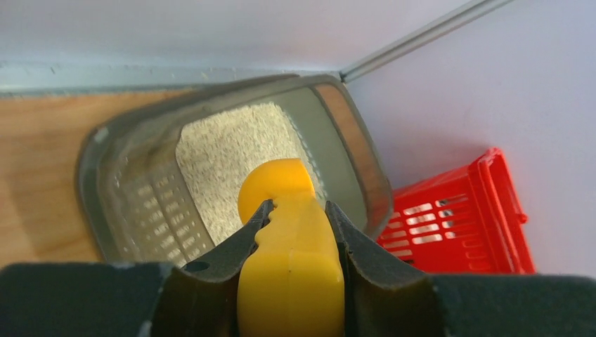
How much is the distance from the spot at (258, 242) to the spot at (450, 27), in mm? Just about 672 mm.
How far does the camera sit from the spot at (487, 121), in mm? Maybe 622 mm.
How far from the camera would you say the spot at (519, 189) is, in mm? 621 mm from the camera.
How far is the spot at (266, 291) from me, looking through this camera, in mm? Looks like 72 mm.
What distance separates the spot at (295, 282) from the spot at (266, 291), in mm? I get 7 mm.
